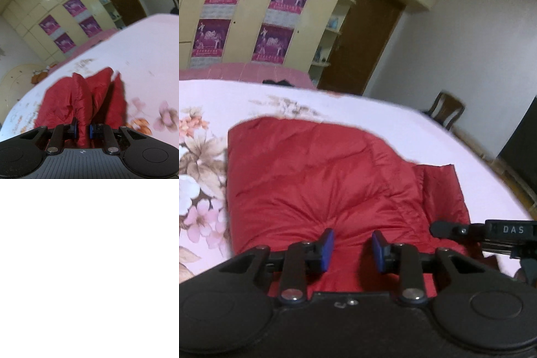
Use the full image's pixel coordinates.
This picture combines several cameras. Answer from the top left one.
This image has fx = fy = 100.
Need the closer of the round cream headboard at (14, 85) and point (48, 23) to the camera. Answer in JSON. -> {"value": "round cream headboard at (14, 85)"}
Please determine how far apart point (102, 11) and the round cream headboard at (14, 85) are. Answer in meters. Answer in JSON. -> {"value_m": 2.381}
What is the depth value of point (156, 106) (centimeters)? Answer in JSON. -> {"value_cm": 16.7}
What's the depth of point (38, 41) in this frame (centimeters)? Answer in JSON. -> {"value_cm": 222.3}
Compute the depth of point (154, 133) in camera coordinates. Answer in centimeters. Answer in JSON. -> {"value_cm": 13.7}
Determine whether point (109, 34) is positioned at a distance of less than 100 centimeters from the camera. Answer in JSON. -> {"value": false}
